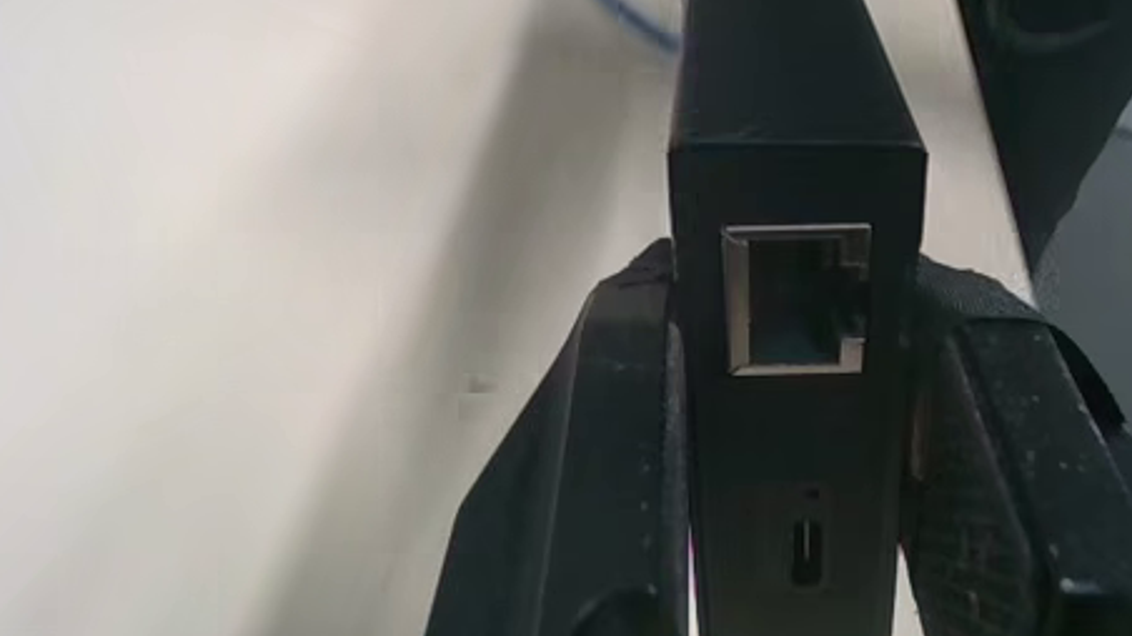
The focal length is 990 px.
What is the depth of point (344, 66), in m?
0.29
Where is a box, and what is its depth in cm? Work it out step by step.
Location: (797, 346)
Edge pixels: (677, 312), (907, 312)
Size in pixels = 907 - 677 = 230 px
True size ≈ 1.8 cm
Distance from the camera = focal length * true size / size in pixels = 990 * 1.8 / 230 = 7.7 cm
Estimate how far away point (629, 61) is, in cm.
34.9
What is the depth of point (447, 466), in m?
0.20
